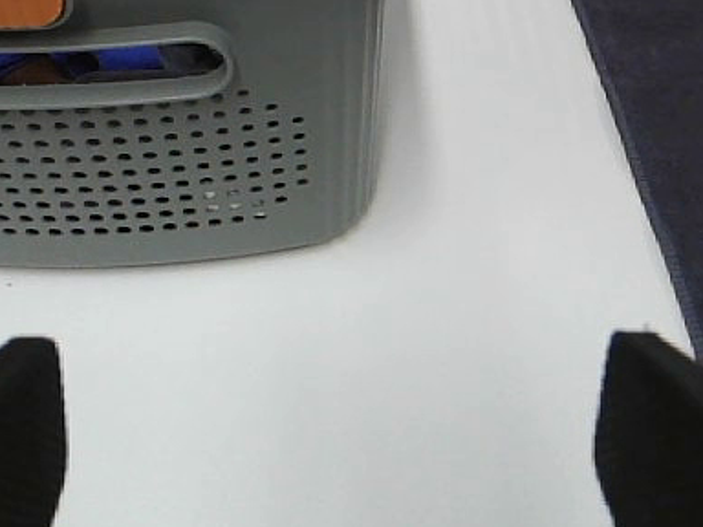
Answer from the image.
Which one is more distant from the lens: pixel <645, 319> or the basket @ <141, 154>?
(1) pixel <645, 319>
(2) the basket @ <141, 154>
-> (1)
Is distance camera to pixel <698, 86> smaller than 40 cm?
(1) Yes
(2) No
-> (2)
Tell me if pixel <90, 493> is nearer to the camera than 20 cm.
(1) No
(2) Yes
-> (1)
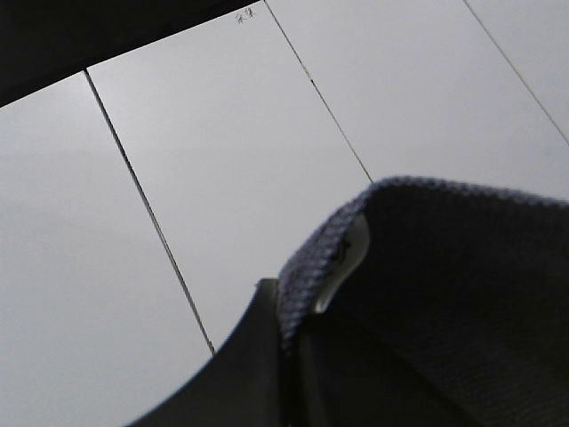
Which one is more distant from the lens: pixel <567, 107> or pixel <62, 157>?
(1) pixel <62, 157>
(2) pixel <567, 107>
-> (2)
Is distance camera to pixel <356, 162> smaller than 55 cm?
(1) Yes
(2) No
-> (2)
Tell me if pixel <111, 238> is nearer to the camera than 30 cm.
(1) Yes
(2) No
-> (2)
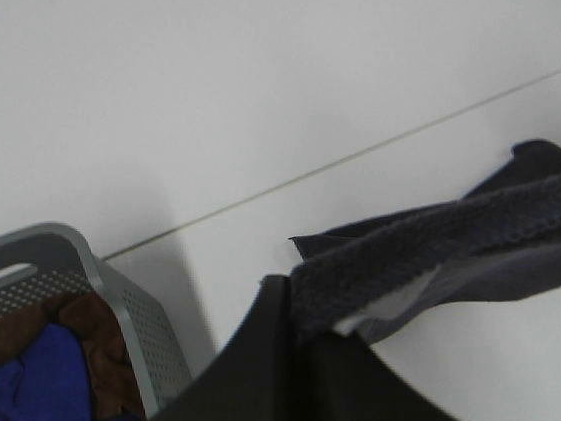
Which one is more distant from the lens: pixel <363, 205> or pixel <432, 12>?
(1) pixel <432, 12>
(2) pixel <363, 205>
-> (1)
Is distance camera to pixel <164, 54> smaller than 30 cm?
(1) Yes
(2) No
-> (2)
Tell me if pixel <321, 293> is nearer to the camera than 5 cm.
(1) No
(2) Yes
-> (1)
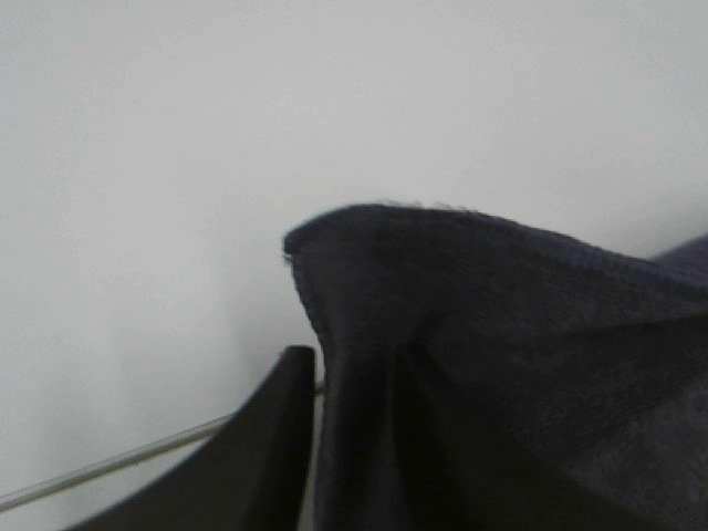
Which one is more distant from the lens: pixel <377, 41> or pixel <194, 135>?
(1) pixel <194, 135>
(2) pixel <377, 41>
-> (2)
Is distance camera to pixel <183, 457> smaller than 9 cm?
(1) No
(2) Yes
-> (1)
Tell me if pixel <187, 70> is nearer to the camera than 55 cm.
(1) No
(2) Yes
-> (2)
